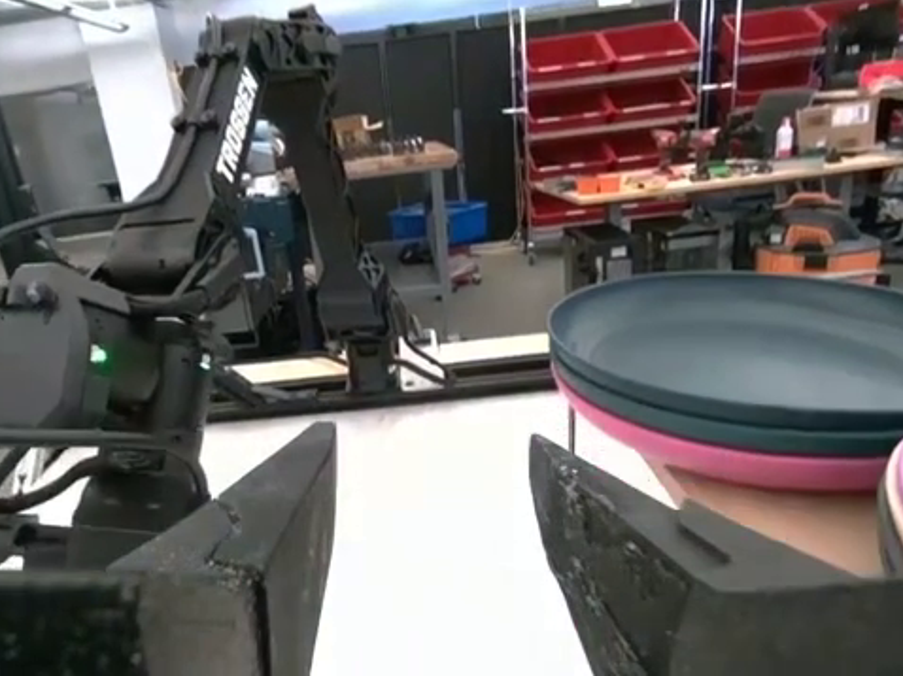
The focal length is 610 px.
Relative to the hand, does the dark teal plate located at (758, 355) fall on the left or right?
To reach the dark teal plate located at (758, 355), the hand has to go right.
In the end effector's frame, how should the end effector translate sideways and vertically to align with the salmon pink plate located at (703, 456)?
To line the gripper up with the salmon pink plate located at (703, 456) in its own frame, it should move 12.4 centimeters to the right and 7.3 centimeters down.
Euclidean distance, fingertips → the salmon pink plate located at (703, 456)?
The distance from the fingertips to the salmon pink plate located at (703, 456) is 18.3 centimeters.
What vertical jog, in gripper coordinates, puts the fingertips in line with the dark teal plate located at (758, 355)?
The up/down move of the end effector in its own frame that lines it up with the dark teal plate located at (758, 355) is 7.5 centimeters down.
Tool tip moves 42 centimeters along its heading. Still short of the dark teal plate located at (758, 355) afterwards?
nope
